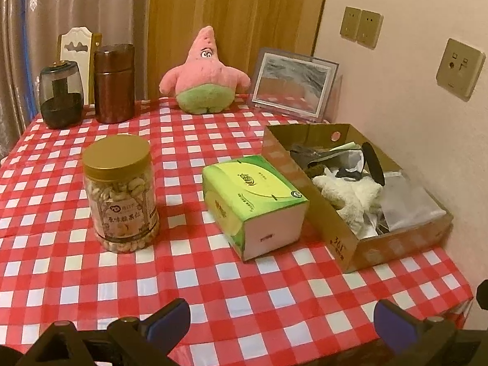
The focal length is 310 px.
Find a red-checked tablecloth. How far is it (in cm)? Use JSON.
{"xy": [65, 264], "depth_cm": 34.9}
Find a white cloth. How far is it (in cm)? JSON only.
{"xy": [352, 194], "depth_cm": 44.9}
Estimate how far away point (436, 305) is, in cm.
40.0
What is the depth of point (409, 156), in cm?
56.4
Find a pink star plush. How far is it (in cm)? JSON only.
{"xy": [205, 79], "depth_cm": 67.6}
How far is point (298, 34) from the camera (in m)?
0.805
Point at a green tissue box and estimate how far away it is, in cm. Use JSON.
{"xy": [256, 204], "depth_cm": 37.1}
